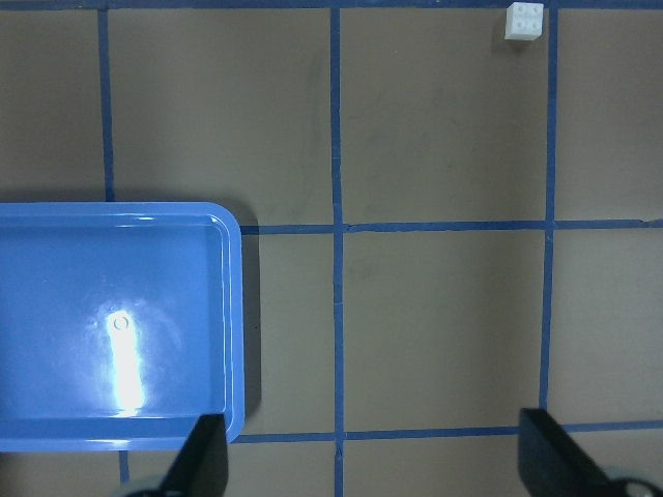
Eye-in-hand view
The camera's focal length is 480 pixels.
<question>Depth to the spot at pixel <25, 260>, please. No need to be exact.</question>
<answer>0.52 meters</answer>
<question>The spot at pixel <333, 458> and the spot at pixel <96, 64>: distance? No need to be exact.</question>
<answer>0.50 meters</answer>
<question>Would the spot at pixel <442, 97> be farther from the viewpoint than the spot at pixel <549, 418>?</question>
<answer>Yes</answer>
<question>The spot at pixel <96, 64> — depth? No need to be exact.</question>
<answer>0.50 meters</answer>
<question>For this image, determine the depth of the spot at pixel <233, 29>. No need to be exact.</question>
<answer>0.51 meters</answer>
<question>0.36 meters: is the spot at pixel <333, 458> farther than that from the camera?</question>
<answer>Yes</answer>
<question>Where along the depth axis is the spot at pixel <250, 237>, counting from the camera? No need to be exact.</question>
<answer>0.53 meters</answer>
